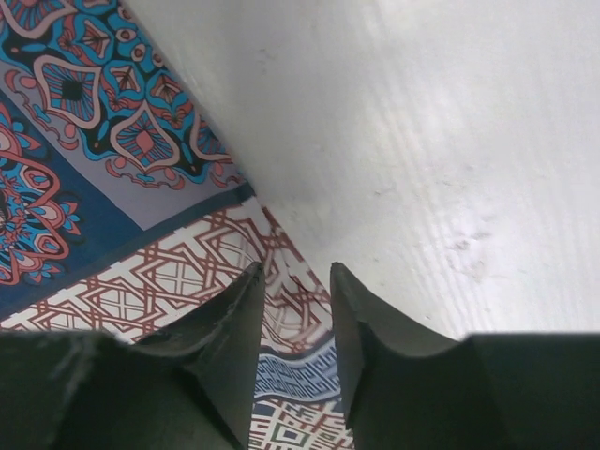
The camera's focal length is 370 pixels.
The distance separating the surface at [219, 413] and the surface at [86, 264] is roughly 129 millimetres.
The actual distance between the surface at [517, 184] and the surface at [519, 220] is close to 19 millimetres.
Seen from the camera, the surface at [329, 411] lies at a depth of 240 millimetres.
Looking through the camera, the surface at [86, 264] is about 166 millimetres away.
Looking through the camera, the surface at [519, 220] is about 149 millimetres away.
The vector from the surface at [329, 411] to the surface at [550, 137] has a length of 203 millimetres.
